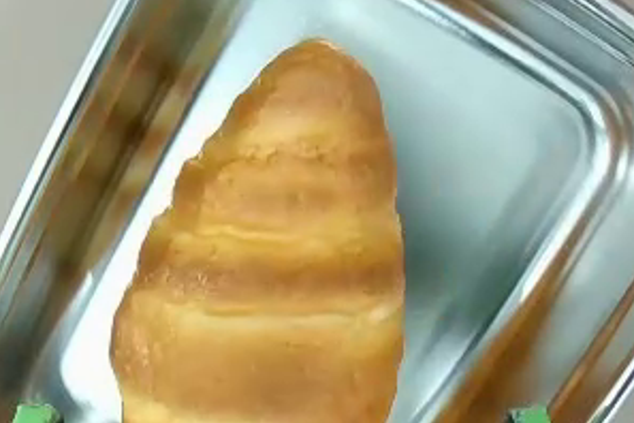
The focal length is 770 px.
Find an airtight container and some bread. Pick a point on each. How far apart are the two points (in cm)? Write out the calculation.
Airtight container: pixel (617, 110), depth ≈ 17.8 cm
Bread: pixel (263, 312), depth ≈ 15.9 cm
Offset across the image ≈ 9.7 cm
Depth offset = 17.8 - 15.9 = 1.9 cm
Distance = √(offset across the image² + depth offset²) = √(9.7² + 1.9²) = 9.9 cm
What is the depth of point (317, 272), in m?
0.161
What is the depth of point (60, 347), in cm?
20.3
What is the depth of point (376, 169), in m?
0.168
